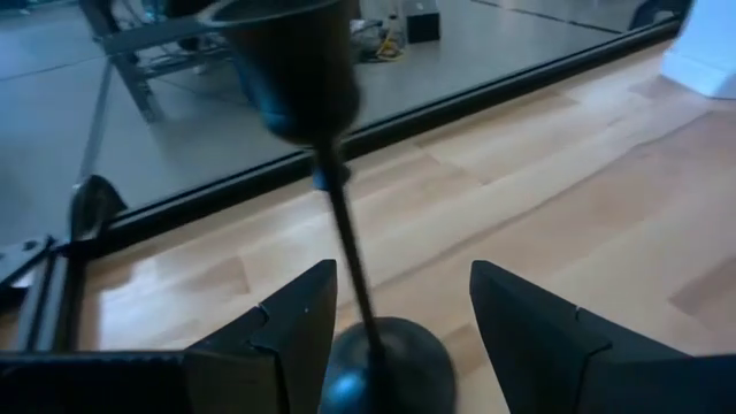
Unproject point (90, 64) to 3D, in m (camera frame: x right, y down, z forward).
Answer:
(-2.111, -1.097, 2.768)

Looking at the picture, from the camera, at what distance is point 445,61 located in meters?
2.698

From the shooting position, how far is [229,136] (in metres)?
2.161

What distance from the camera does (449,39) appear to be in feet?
10.218

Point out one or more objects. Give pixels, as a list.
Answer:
- black candle stick holder [344, 230]

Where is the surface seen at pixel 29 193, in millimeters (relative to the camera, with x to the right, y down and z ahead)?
(-1649, -83, 1778)

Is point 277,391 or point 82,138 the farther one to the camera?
point 82,138

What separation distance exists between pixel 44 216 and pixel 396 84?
1.964m

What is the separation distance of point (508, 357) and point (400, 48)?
3.106 metres

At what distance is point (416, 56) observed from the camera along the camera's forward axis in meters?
2.784

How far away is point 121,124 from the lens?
2.325 metres

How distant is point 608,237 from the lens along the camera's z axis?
0.957ft

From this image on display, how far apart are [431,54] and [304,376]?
3050 mm

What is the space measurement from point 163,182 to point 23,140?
118.9 centimetres

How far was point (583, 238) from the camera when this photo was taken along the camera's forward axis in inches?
11.49

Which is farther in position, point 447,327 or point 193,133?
point 193,133

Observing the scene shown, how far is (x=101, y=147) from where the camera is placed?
6.848 feet
